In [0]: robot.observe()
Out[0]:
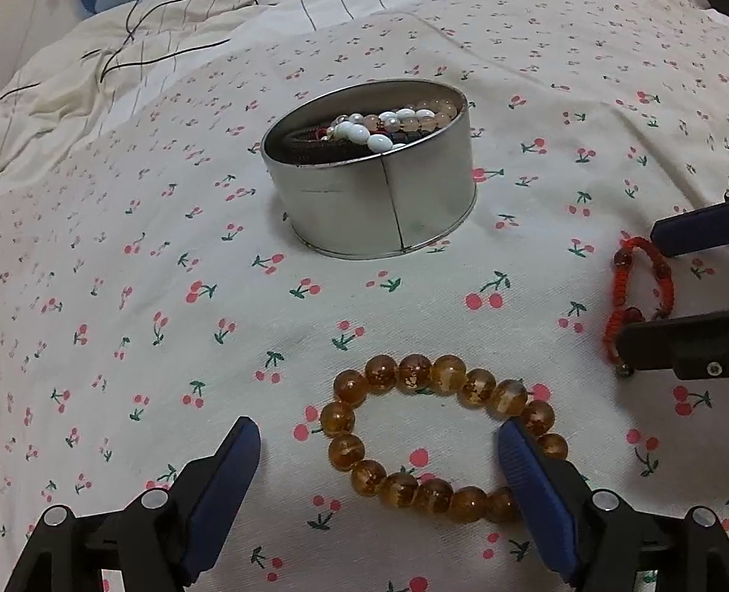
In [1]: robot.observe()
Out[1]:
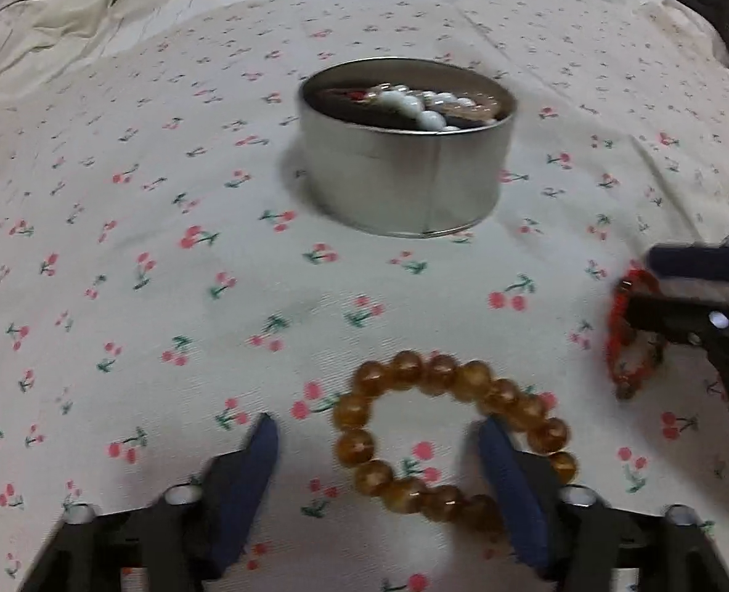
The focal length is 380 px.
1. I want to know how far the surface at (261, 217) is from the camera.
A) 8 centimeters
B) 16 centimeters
B)
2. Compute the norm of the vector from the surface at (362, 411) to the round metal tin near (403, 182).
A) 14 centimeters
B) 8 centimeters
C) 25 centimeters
B)
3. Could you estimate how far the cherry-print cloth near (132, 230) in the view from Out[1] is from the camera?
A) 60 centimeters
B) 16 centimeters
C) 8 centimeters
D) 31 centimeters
B)
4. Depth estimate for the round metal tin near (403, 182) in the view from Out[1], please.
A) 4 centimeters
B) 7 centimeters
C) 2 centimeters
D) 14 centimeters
D)
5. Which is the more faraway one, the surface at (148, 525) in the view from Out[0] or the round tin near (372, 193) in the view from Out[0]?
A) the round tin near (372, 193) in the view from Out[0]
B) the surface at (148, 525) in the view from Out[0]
A)
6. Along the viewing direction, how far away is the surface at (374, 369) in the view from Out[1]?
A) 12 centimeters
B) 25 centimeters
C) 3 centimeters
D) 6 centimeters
A)
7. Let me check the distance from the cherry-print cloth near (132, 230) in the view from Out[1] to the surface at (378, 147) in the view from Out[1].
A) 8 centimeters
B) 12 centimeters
B)
